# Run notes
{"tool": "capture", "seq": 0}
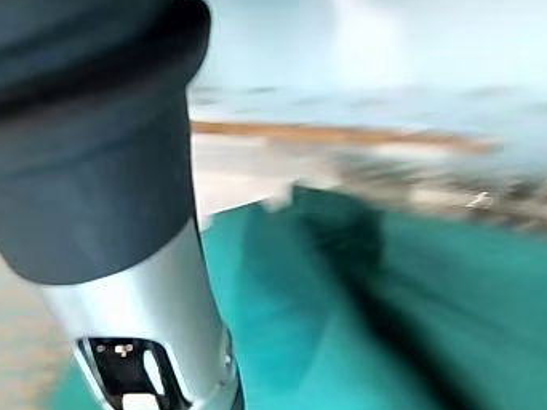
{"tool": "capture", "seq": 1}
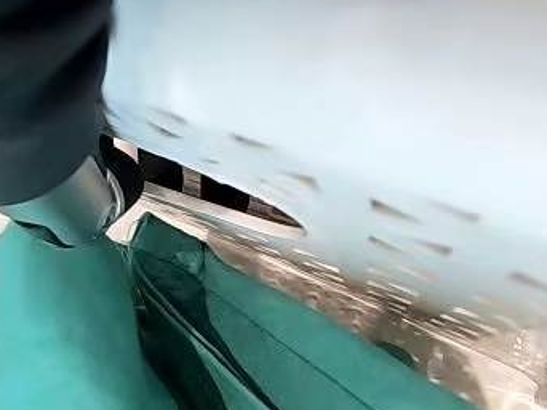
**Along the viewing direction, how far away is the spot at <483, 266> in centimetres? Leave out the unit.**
7.6

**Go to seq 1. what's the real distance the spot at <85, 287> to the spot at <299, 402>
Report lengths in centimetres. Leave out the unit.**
6.6

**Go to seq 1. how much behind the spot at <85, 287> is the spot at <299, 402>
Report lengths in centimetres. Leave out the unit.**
2.8

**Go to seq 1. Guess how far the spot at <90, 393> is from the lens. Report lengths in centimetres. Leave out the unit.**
10.7

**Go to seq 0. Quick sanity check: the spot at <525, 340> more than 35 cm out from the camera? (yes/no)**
no

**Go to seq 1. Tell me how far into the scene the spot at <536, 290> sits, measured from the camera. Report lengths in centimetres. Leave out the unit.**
7.8

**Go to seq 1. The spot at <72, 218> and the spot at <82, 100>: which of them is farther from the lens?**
spot at <72, 218>

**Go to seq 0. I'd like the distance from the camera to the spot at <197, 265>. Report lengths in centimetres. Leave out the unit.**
7.2

